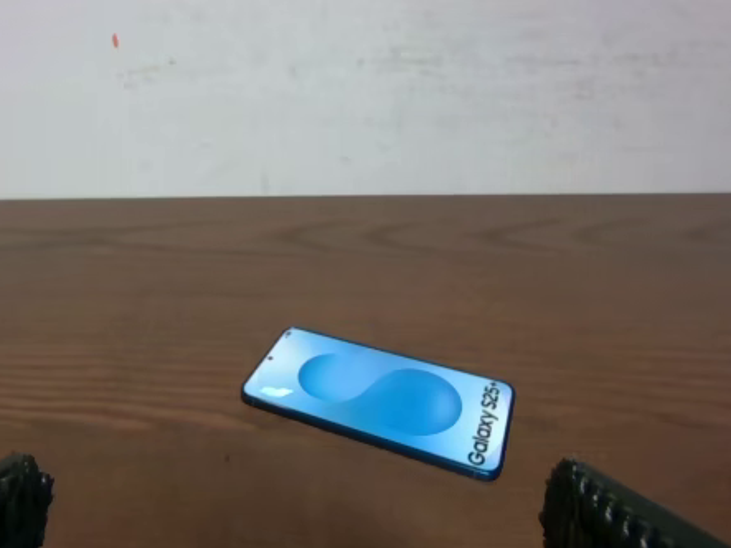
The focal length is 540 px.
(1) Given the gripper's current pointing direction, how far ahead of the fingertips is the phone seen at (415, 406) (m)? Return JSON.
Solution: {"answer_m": 0.188}
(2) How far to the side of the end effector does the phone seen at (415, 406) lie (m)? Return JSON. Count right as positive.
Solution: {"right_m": 0.069}
